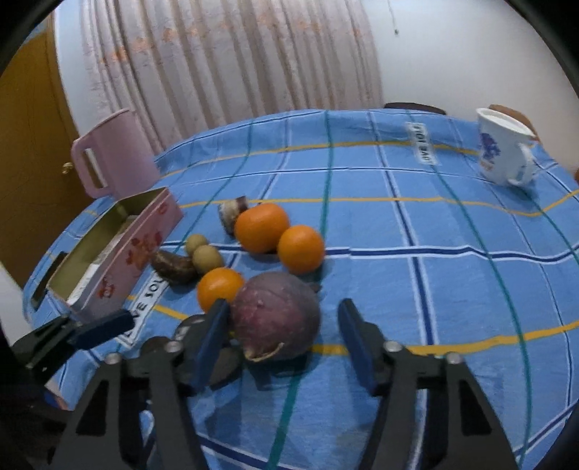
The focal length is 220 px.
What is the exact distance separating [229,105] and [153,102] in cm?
46.7

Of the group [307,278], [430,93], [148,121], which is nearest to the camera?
[307,278]

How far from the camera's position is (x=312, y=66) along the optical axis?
1244mm

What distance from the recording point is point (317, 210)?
22.2cm

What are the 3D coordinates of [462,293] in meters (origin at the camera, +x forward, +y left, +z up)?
(0.112, -0.123, -0.031)

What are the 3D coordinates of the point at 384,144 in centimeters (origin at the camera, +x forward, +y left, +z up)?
(30.0, -16.4, 16.5)

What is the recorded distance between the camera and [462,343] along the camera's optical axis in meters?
0.09

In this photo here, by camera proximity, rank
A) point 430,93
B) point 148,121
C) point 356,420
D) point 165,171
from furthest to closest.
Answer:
1. point 430,93
2. point 148,121
3. point 165,171
4. point 356,420

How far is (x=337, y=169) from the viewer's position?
0.930 ft

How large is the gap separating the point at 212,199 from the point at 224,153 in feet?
0.58

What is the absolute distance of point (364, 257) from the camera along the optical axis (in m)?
0.16

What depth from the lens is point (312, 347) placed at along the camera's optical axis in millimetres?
121

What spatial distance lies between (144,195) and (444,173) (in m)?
0.43

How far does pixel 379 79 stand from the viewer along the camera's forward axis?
1695mm

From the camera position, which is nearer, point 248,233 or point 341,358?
point 341,358

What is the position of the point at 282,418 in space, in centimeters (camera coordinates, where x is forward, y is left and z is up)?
(9.2, 0.0, -9.1)

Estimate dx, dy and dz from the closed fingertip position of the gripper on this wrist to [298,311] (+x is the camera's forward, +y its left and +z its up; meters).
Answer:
(-0.032, -0.006, 0.007)

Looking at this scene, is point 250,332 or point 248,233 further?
point 248,233

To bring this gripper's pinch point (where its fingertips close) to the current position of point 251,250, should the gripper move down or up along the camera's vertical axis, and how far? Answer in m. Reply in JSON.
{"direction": "up", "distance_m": 0.034}

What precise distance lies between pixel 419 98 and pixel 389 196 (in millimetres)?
2446

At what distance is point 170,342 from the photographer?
76 mm

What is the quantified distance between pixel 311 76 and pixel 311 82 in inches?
2.01

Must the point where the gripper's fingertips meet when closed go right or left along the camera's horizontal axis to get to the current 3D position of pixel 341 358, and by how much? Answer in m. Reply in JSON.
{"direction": "right", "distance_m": 0.032}

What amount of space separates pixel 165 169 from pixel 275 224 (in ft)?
1.56

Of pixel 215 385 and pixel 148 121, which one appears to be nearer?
pixel 215 385

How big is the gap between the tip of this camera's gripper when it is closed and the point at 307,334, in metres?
0.03

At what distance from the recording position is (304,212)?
22.4 centimetres
